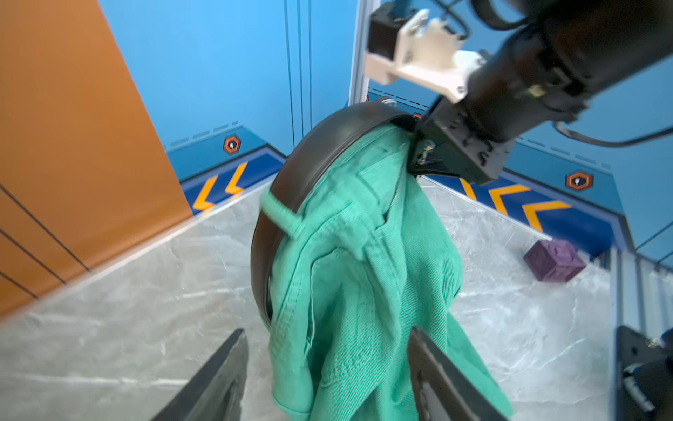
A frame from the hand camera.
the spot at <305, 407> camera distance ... 20.2 cm
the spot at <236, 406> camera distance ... 8.3 cm
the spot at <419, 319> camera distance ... 25.5 cm
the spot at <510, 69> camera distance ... 14.9 cm
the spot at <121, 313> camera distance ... 38.3 cm
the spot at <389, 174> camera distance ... 20.4 cm
